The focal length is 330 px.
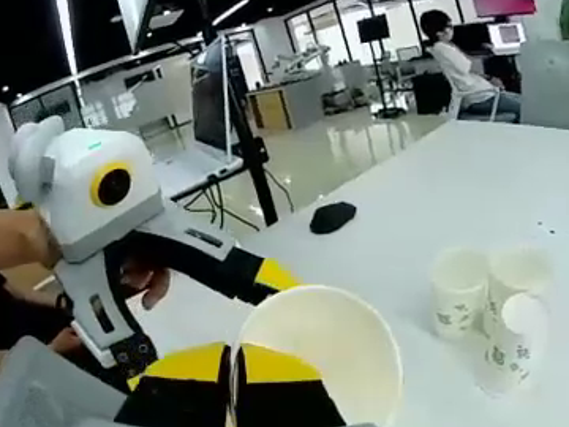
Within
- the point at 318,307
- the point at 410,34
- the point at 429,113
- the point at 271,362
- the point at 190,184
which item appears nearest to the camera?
the point at 271,362

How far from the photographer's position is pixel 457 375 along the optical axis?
0.288 m

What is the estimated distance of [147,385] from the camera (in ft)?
0.244

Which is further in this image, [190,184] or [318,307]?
[190,184]

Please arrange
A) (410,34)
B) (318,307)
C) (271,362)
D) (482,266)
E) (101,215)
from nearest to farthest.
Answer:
(271,362), (318,307), (101,215), (482,266), (410,34)

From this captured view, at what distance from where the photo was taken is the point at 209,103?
688 millimetres

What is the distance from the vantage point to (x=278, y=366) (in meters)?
0.096

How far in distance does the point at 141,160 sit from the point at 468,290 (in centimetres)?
30.7

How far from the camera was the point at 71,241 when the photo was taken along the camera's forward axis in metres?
0.157

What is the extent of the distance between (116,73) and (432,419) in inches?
239.69

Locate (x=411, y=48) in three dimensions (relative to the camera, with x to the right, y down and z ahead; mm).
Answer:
(2125, -2531, 4577)

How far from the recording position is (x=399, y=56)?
4.679 metres

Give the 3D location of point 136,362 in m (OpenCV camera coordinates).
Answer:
(-0.073, 0.080, 0.149)

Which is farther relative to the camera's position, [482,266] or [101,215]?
[482,266]

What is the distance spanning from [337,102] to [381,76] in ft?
2.838

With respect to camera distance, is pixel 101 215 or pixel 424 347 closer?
pixel 101 215

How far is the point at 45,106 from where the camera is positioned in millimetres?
4652

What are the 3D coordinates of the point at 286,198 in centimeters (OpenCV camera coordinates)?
(2.1, -13.0, 293.2)

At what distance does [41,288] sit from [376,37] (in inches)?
181.41

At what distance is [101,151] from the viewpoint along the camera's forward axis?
15.6 cm

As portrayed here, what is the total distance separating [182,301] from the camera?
53.2 cm

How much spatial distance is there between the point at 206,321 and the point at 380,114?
479.5 centimetres

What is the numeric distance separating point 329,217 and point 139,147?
500 mm
